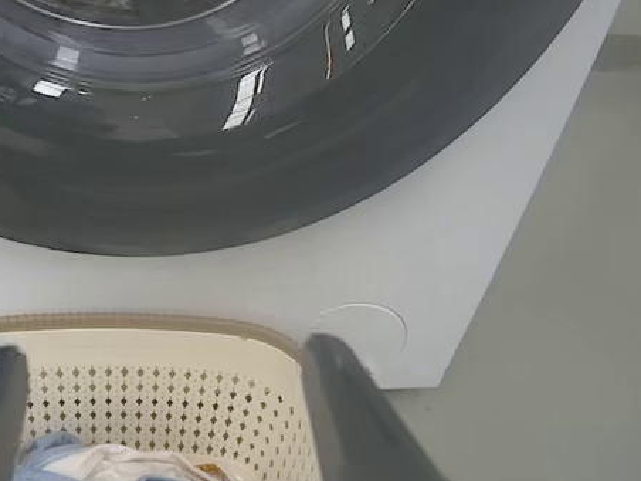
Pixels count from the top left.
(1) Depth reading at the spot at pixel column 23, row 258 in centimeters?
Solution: 43.9 cm
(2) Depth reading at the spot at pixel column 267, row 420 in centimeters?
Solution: 51.8 cm
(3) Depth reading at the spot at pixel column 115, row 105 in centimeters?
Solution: 38.1 cm
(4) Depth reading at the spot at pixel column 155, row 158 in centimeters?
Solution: 38.5 cm
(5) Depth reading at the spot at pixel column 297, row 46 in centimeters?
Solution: 39.8 cm
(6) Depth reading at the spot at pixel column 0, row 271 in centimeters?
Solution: 44.0 cm
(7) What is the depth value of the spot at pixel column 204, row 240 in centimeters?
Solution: 41.8 cm
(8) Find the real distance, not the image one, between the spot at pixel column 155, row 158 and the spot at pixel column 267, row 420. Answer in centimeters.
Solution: 22.8 cm
